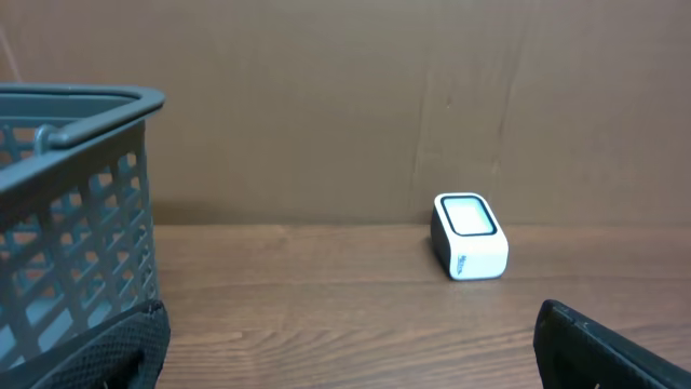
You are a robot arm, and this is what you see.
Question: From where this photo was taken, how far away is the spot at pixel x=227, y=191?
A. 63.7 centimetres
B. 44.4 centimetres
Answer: A

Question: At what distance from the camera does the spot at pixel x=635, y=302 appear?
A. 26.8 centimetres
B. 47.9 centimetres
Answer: B

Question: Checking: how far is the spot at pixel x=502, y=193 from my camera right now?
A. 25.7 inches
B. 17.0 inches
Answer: A

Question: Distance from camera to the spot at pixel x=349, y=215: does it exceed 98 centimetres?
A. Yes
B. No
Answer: B

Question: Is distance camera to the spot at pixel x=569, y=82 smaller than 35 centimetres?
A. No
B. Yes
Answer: A

